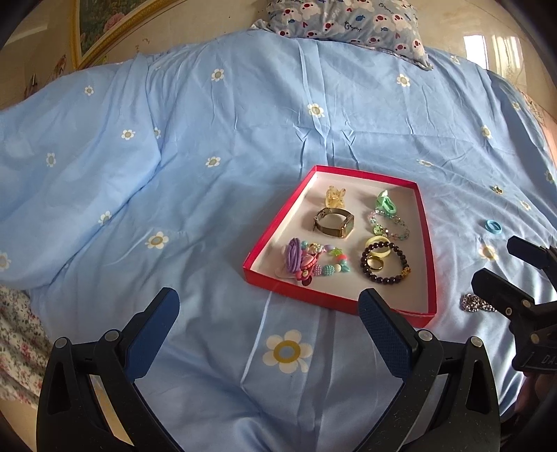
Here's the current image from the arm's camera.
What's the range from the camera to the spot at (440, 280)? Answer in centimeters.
19.1 cm
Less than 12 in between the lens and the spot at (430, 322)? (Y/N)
Y
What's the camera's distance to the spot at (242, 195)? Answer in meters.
0.423 m
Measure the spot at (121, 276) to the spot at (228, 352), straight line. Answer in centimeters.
25.1 cm
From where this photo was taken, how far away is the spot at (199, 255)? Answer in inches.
12.5 in
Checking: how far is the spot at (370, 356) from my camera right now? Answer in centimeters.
15.2 cm
